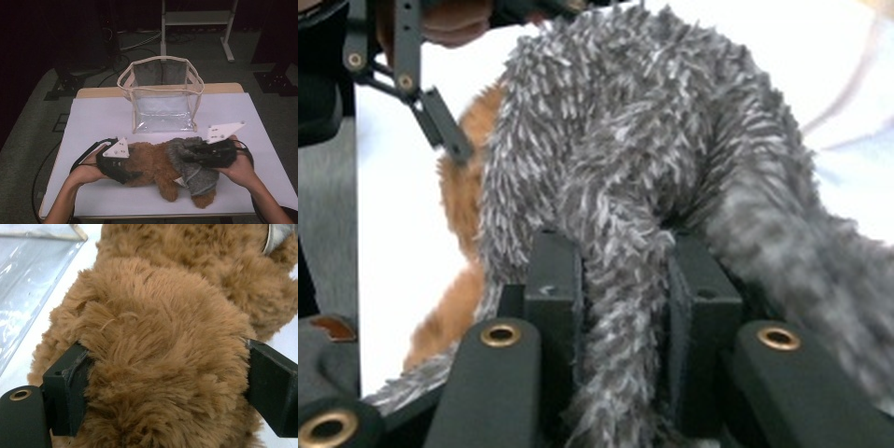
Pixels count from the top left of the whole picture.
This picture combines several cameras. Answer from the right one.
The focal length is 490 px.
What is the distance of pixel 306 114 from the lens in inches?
14.37

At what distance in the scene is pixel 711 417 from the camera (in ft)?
0.27

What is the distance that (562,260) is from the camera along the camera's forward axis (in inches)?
3.52

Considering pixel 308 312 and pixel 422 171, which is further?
pixel 308 312

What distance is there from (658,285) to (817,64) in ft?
1.39

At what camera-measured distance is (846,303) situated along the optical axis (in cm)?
9.1

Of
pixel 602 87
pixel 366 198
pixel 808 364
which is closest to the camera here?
pixel 808 364

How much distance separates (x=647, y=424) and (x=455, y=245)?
0.25 metres

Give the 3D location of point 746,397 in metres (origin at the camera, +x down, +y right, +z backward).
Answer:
(0.024, 0.021, -0.069)

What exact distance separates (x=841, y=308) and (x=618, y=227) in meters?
0.04

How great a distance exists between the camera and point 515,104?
124mm

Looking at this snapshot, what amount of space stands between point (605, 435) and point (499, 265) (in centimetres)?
5.1

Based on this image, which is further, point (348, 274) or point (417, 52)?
point (348, 274)

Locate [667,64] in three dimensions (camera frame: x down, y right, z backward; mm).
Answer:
(-40, 18, -124)

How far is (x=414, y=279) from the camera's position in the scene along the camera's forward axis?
294 millimetres

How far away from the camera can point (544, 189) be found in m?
0.12

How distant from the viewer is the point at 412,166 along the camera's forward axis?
364 millimetres
